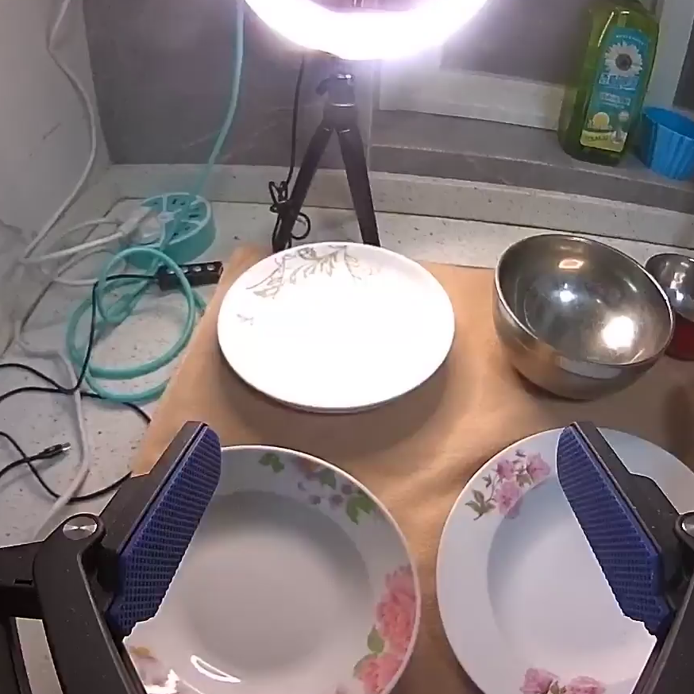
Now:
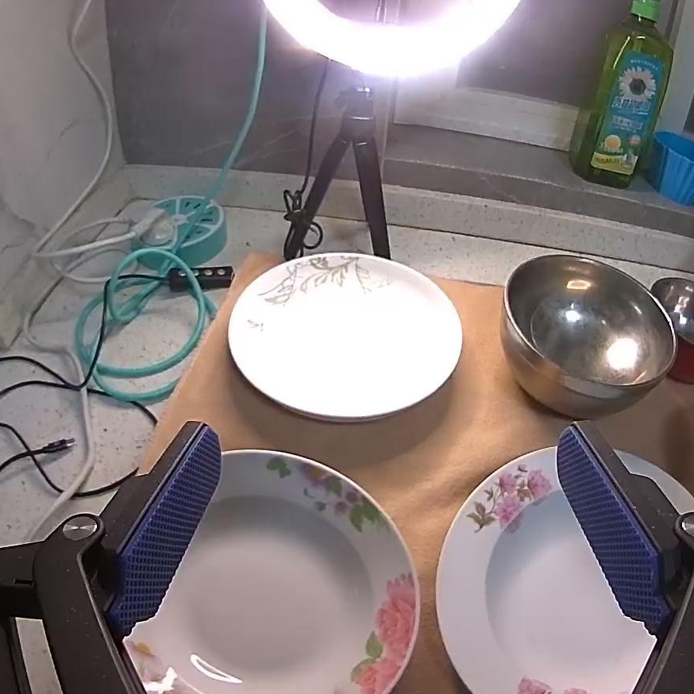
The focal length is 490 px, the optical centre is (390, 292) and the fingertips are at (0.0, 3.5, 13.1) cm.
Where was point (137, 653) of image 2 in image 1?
[138, 656]
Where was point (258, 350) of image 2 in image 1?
[248, 345]
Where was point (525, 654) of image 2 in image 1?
[529, 644]
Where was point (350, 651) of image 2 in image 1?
[352, 647]
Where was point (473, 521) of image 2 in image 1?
[471, 509]
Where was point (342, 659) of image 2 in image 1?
[344, 655]
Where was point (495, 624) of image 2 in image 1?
[499, 614]
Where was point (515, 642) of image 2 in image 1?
[519, 632]
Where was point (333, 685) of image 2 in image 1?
[336, 682]
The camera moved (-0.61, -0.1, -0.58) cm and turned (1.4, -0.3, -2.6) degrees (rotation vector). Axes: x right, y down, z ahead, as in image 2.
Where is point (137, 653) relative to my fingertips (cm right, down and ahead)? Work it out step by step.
Same point in image 1: (138, 656)
Lens distortion: too large to triangulate
Depth ≈ 17.7 cm
Right of the camera ≈ -13.1 cm
Down from the camera ≈ 18.8 cm
From the fingertips = (right, down, depth) − fingertips = (-13.1, 18.8, 17.7) − (0.0, 3.5, 13.1) = (-13.1, 15.3, 4.6) cm
Between the fingers? no
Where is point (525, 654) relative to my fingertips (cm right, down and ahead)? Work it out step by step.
Same point in image 1: (529, 644)
Lens distortion: too large to triangulate
Depth ≈ 21.2 cm
Right of the camera ≈ 7.6 cm
Down from the camera ≈ 20.4 cm
From the fingertips = (right, down, depth) − fingertips = (7.6, 20.4, 21.2) − (0.0, 3.5, 13.1) = (7.6, 16.9, 8.1) cm
Between the fingers? no
